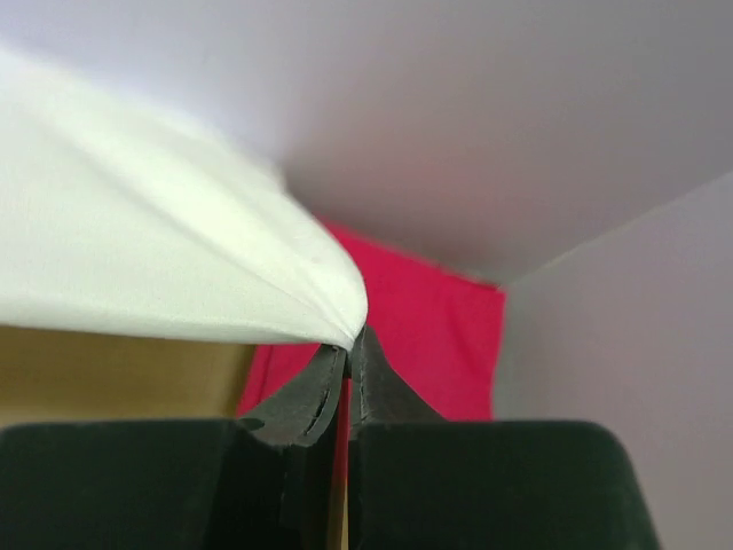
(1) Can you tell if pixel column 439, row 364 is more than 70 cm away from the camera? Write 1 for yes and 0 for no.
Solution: 0
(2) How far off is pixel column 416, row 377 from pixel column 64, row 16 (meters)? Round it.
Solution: 0.36
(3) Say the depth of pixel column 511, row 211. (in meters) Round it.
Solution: 0.41
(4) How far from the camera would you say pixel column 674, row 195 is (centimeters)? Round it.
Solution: 36
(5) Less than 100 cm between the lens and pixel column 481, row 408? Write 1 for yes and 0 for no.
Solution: 1
